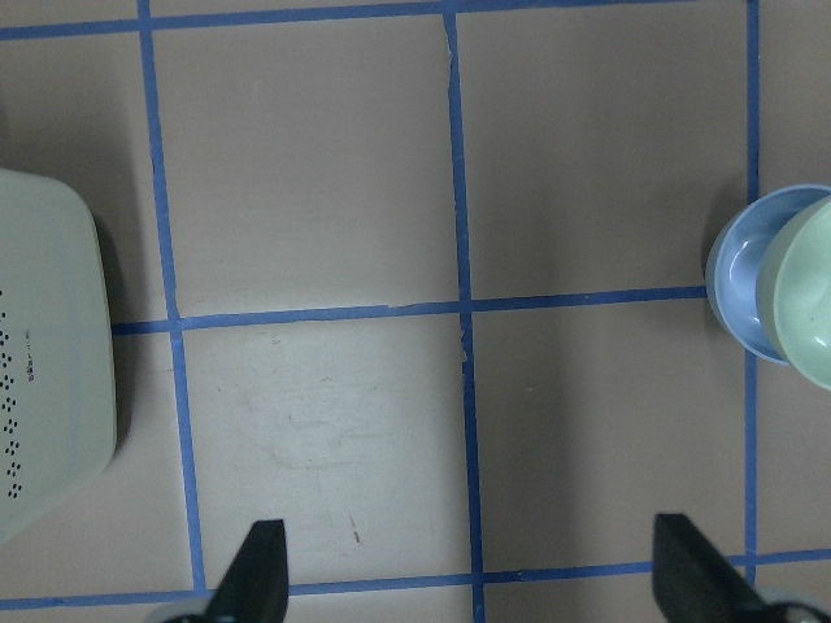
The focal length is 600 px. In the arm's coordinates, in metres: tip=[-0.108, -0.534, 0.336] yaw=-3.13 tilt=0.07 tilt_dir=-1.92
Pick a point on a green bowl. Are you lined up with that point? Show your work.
Green bowl: at (795, 275)
Where the gripper would land: (427, 362)
Gap right in the picture: about 0.269 m
Gap up in the picture: about 0.066 m
Picture right, in the arm's axes = (cos(yaw), sin(yaw)) = (cos(-3.13), sin(-3.13)) = (-1.000, -0.012)
Picture up, in the arm's axes = (-sin(yaw), cos(yaw)) = (0.012, -1.000)
Move = gap right * picture right + gap up * picture up = 0.269 * (-1.000, -0.012) + 0.066 * (0.012, -1.000) = (-0.268, -0.069) m
Goal = tip + move = (-0.108, -0.534) + (-0.268, -0.069) = (-0.376, -0.603) m
Distance to move = sqrt((-0.268)^2 + (-0.069)^2) = 0.277 m
Lined up (within 0.02 m)? 0.277 >= 0.02, so no
